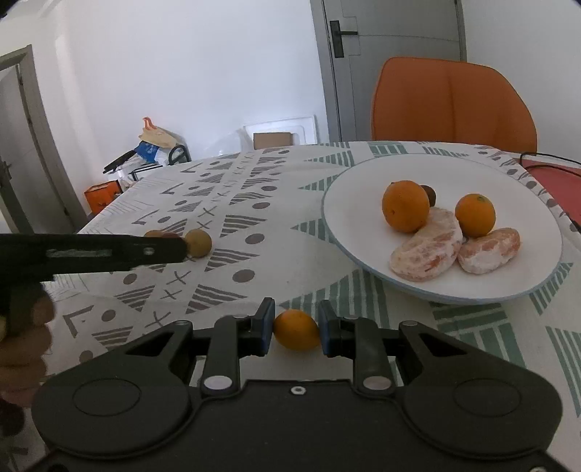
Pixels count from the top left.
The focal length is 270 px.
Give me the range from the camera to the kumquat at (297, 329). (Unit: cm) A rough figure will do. The kumquat at (297, 329) sits about 12 cm away.
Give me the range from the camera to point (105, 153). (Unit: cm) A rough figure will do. Point (105, 153) sits about 190 cm away.
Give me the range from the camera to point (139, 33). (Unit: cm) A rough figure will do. Point (139, 33) sits about 126 cm away.
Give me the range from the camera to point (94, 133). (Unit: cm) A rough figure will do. Point (94, 133) sits about 178 cm away.
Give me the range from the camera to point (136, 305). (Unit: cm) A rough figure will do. Point (136, 305) sits about 21 cm away.
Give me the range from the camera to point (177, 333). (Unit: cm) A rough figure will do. Point (177, 333) sits about 8 cm away.
